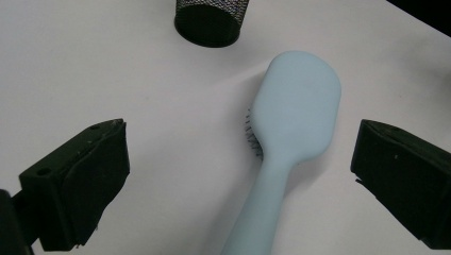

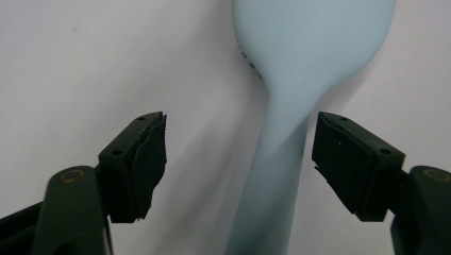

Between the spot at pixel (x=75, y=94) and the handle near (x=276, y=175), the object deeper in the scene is the spot at pixel (x=75, y=94).
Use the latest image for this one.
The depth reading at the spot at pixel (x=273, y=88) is one hundred three millimetres.
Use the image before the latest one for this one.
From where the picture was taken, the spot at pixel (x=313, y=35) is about three hundred thirty-eight millimetres away.
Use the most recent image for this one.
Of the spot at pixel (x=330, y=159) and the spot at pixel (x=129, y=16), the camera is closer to the spot at pixel (x=330, y=159).
